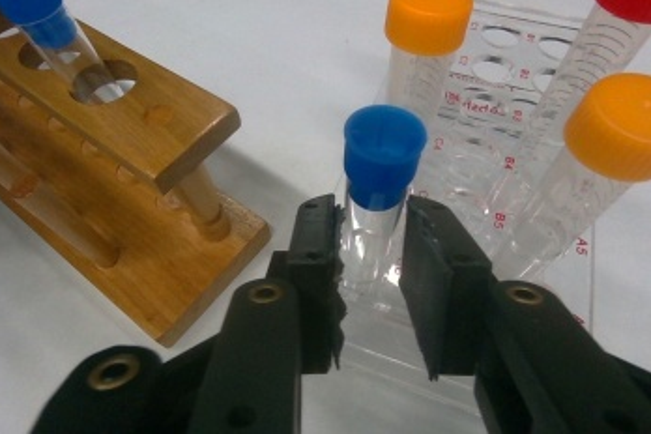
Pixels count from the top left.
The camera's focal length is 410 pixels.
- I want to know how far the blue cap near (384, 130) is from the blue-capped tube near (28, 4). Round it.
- 11 centimetres.
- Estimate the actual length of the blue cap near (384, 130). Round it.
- 2 centimetres.
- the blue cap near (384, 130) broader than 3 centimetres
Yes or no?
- No.
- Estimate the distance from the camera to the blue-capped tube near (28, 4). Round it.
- 11 centimetres.
